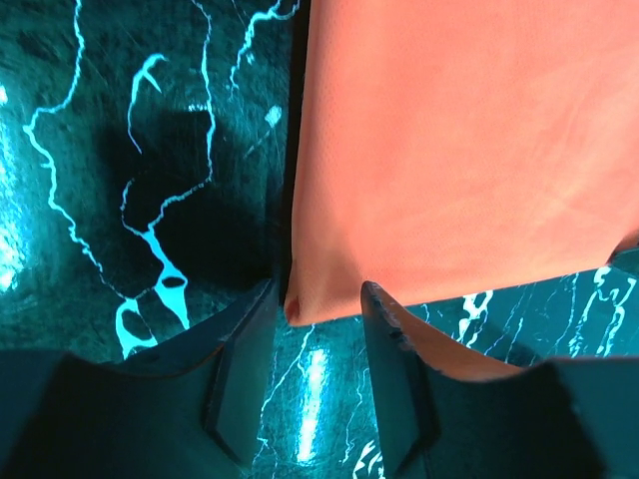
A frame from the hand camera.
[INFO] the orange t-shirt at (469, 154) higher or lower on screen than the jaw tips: higher
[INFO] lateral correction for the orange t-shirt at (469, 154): right
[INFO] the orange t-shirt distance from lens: 0.16 meters
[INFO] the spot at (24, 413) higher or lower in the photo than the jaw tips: lower
